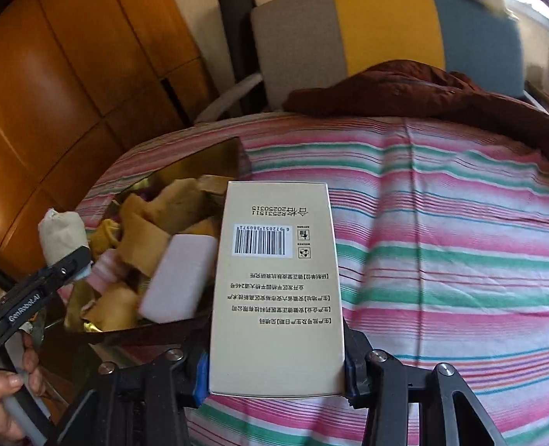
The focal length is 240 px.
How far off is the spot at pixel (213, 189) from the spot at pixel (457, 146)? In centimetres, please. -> Somewhere around 36.4 centimetres.
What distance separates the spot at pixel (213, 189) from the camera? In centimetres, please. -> 29.6 centimetres.
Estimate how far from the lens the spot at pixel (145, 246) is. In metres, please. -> I'd estimate 0.236 metres.
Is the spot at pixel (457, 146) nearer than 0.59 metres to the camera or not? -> Yes.
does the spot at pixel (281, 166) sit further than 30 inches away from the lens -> No.
